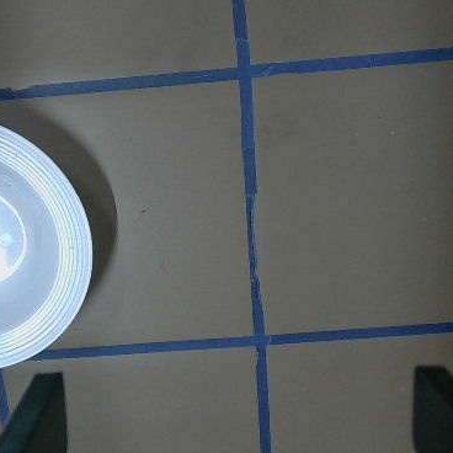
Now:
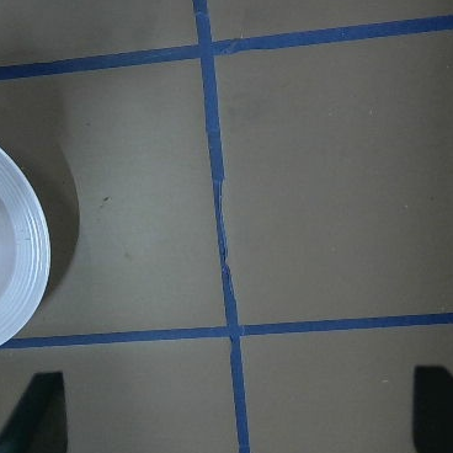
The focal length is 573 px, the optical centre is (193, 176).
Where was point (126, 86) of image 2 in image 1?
[168, 105]
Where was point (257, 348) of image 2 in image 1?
[282, 358]
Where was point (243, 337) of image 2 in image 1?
[269, 347]
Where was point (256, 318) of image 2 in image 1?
[282, 327]
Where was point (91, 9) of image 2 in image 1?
[140, 33]
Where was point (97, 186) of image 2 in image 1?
[136, 199]
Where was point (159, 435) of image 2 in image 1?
[183, 446]
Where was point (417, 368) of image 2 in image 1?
on the gripper
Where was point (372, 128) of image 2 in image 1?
[394, 147]
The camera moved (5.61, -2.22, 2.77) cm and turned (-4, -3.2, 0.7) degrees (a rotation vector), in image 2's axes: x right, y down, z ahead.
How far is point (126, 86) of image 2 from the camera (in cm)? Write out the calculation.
Same point in image 1: (168, 105)
Lens distortion: small
Without the rotation = (168, 105) rotated by (4, 3.2, -0.7) degrees = (199, 64)
Parallax in x = 199 - 126 = 73 px
Pixels from centre = 199 - 193 = 6 px
Depth = (focal length × move right - pixels from centre × move ahead) / parallax = (573 × 5.61 - 6 × 2.77) / 73 = (3214.53 - 16.62) / 73 = 3197.91 / 73 = 43.8 cm
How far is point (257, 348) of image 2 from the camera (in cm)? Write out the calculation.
Same point in image 1: (282, 358)
Lens distortion: small
Without the rotation = (282, 358) rotated by (4, 3.2, -0.7) degrees = (315, 315)
Parallax in x = 315 - 257 = 58 px
Pixels from centre = 315 - 193 = 122 px
Depth = (focal length × move right - pixels from centre × move ahead) / parallax = (573 × 5.61 - 122 × 2.77) / 58 = (3214.53 - 337.94) / 58 = 2876.59 / 58 = 49.6 cm
